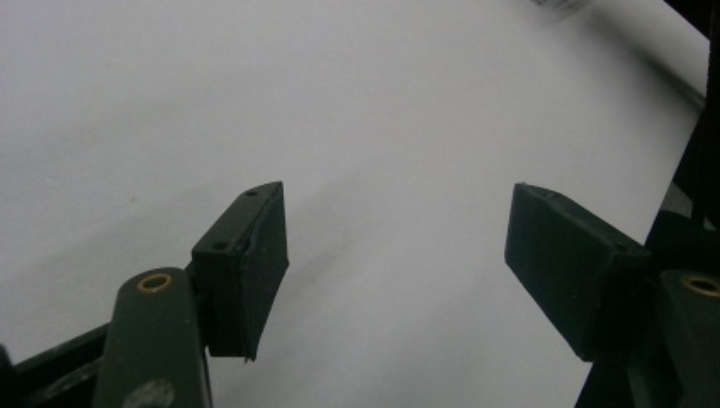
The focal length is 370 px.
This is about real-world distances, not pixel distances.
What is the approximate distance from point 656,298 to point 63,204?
0.17m

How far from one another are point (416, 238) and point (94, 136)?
0.468ft

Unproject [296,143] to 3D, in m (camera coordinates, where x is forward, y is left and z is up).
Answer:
(0.176, 0.030, 0.029)

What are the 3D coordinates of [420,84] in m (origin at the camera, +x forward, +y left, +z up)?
(0.226, -0.037, 0.074)

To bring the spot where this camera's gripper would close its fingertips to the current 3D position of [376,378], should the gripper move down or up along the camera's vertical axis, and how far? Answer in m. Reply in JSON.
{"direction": "down", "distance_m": 0.060}

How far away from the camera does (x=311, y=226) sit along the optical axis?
160 millimetres

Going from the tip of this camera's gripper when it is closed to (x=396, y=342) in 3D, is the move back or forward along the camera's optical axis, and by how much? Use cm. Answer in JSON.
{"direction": "forward", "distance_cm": 3.7}

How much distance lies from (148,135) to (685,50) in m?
0.52

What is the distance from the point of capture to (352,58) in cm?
21.5

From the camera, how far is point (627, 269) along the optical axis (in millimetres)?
71

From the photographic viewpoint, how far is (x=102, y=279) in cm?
12.5

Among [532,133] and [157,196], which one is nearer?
[157,196]

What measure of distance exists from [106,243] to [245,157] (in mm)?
63

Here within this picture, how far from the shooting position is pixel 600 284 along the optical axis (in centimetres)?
7.4

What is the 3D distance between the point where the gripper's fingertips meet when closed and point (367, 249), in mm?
53

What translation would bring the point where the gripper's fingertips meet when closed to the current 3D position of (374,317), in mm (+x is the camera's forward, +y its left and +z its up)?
(39, 4, -39)

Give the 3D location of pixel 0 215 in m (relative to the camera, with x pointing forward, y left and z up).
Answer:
(0.123, 0.121, -0.004)

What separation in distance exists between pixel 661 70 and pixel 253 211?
438 millimetres

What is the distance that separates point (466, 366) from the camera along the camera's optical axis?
15.7cm

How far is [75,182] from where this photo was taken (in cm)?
13.5

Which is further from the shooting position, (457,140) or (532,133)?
(532,133)

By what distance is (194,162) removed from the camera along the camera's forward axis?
0.507ft

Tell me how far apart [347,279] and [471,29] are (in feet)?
0.71

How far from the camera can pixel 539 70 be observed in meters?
0.28

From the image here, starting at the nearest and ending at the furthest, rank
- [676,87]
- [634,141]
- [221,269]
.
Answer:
[221,269]
[634,141]
[676,87]

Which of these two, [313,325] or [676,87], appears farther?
[676,87]

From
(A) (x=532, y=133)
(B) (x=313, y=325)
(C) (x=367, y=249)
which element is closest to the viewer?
(B) (x=313, y=325)
